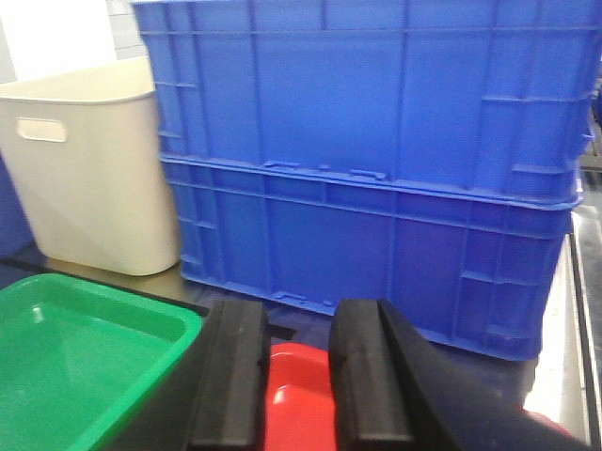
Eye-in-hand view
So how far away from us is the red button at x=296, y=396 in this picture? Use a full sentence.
The red button at x=296, y=396 has a depth from the camera of 0.413 m.
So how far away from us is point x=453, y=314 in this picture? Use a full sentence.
Point x=453, y=314 has a depth from the camera of 0.445 m.
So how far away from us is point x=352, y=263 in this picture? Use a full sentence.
Point x=352, y=263 has a depth from the camera of 0.475 m.
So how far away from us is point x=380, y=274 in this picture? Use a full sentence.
Point x=380, y=274 has a depth from the camera of 0.466 m.
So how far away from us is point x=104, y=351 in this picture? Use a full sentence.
Point x=104, y=351 has a depth from the camera of 0.477 m.
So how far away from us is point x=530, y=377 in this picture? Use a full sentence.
Point x=530, y=377 has a depth from the camera of 0.422 m.
